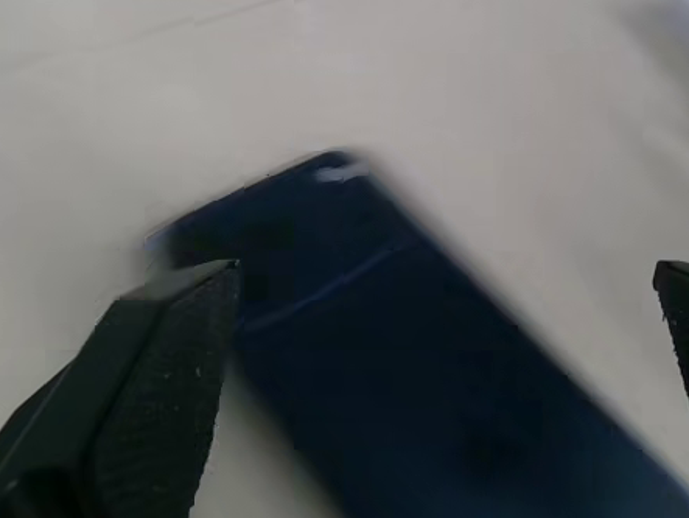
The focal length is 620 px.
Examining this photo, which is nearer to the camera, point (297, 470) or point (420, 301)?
point (297, 470)

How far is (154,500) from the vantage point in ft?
0.229

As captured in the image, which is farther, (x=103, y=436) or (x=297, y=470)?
(x=297, y=470)

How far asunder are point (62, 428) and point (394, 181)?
0.151 m

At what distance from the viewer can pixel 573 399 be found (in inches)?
6.24

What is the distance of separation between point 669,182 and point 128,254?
7.67 inches

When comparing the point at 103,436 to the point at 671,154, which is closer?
the point at 103,436

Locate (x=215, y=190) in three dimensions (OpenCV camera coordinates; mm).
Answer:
(-39, -21, 189)

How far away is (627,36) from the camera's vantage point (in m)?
0.277

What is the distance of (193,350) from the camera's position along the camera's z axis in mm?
83

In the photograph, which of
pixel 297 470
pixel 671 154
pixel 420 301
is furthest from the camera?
pixel 671 154

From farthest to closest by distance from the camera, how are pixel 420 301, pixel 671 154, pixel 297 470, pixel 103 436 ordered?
pixel 671 154, pixel 420 301, pixel 297 470, pixel 103 436

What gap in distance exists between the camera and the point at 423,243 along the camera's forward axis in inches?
7.34

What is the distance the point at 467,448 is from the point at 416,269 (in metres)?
0.054

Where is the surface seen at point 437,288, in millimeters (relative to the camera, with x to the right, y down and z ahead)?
(27, 9, 178)

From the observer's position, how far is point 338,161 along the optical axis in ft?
0.659

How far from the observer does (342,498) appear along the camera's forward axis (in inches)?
5.39

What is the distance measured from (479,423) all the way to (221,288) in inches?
3.40

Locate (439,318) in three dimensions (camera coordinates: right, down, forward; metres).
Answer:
(0.027, 0.017, 0.172)

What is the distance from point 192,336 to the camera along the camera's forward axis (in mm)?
82

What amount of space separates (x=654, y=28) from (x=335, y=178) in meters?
0.199

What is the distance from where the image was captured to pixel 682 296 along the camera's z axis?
8.9 centimetres
